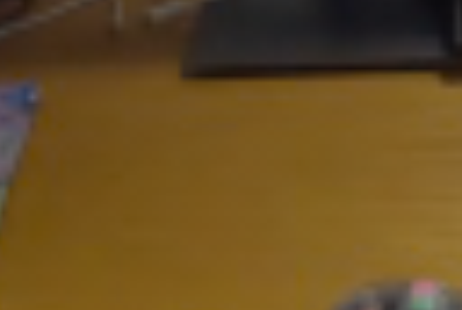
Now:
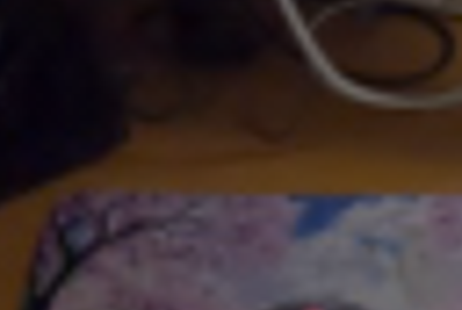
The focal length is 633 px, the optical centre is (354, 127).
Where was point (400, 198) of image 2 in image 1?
out of view
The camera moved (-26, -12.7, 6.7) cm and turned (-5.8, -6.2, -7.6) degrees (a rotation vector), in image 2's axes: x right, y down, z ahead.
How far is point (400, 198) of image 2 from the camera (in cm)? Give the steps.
In image 1: out of view, so can't triangulate
Depth by eye ≈ 31.1 cm
